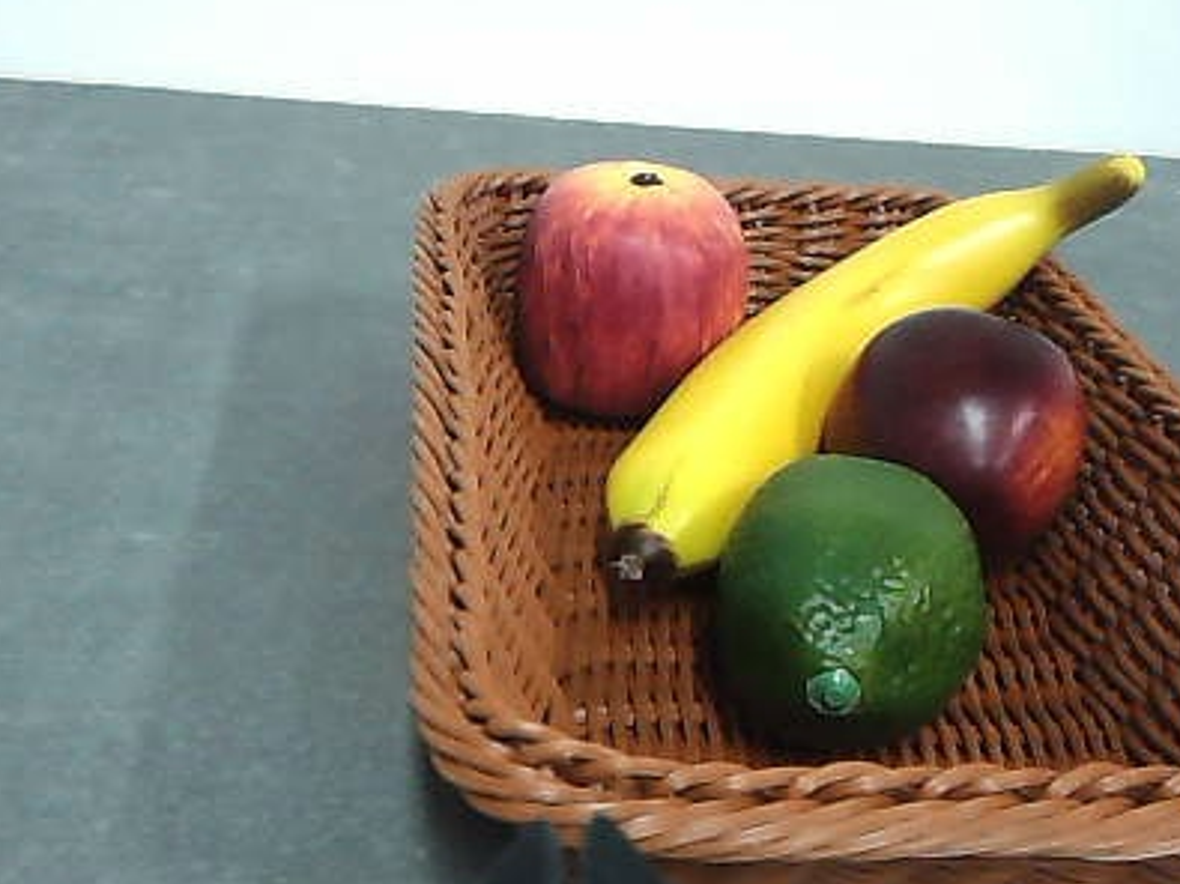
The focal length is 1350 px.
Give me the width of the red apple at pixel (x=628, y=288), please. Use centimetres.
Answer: 6.6 cm
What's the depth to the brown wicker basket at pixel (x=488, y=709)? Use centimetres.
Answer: 21.7 cm
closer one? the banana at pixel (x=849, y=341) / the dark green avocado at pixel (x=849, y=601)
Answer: the dark green avocado
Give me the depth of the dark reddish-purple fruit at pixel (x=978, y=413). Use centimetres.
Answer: 32.6 cm
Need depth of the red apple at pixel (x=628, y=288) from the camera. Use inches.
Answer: 14.7 in
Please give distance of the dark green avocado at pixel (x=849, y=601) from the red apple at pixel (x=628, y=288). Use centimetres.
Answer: 13.9 cm
